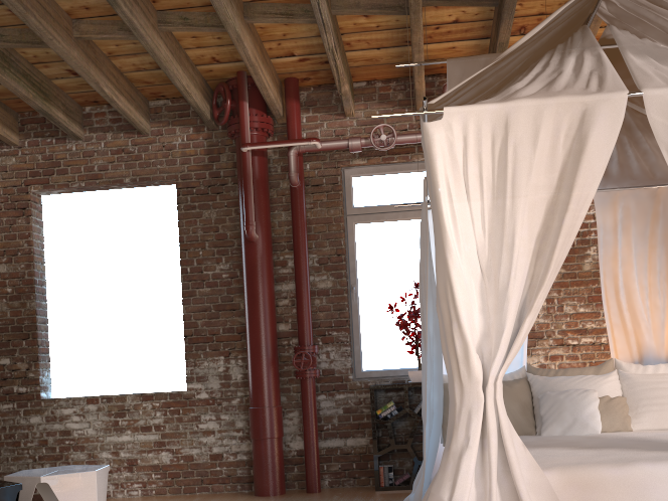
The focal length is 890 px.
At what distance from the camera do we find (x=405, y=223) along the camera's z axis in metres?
7.53

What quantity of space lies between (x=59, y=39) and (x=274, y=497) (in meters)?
3.67

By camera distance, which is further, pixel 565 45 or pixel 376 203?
pixel 376 203

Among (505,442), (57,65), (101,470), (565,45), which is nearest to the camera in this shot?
(505,442)

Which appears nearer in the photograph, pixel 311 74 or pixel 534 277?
pixel 534 277

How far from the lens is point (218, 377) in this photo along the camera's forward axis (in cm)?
745

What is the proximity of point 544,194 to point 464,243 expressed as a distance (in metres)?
0.40

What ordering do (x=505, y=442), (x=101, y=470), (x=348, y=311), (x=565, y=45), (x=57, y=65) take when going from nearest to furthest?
1. (x=505, y=442)
2. (x=565, y=45)
3. (x=101, y=470)
4. (x=57, y=65)
5. (x=348, y=311)

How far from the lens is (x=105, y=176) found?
7778 mm

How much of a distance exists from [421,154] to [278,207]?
4.16 feet

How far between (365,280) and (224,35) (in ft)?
7.39

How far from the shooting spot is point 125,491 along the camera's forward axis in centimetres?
742

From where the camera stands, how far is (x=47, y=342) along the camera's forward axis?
7.87 m

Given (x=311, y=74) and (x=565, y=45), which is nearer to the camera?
(x=565, y=45)

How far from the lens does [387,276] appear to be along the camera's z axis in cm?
749

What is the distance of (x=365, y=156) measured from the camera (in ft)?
24.8

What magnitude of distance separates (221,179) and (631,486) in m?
4.78

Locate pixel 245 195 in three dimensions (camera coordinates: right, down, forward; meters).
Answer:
(-0.70, -0.43, 7.13)

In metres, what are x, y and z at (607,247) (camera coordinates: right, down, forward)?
(1.83, -0.02, 5.98)

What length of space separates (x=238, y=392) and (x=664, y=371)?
343 cm

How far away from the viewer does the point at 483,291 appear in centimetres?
389

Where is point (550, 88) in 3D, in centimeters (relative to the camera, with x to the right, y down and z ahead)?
(95, -70, 398)

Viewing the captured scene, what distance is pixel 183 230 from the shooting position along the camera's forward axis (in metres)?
7.64
